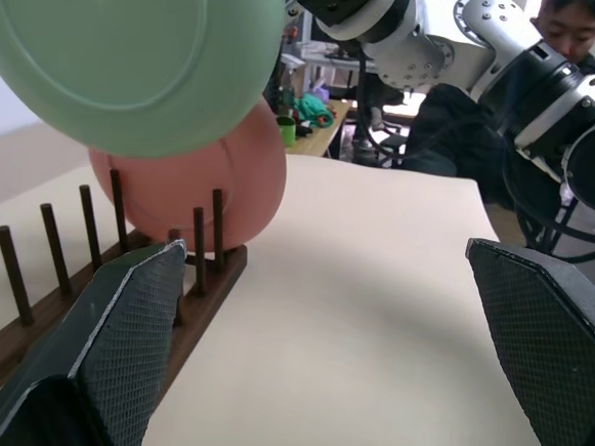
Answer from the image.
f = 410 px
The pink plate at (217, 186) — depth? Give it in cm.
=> 34.0 centimeters
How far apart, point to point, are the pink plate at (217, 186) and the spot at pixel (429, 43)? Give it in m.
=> 0.195 meters
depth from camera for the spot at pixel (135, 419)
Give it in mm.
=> 69 millimeters
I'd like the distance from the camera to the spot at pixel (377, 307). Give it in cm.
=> 35.7 centimeters
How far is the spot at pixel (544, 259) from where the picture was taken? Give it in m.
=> 0.078 meters
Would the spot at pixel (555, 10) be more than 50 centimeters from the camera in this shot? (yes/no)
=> yes
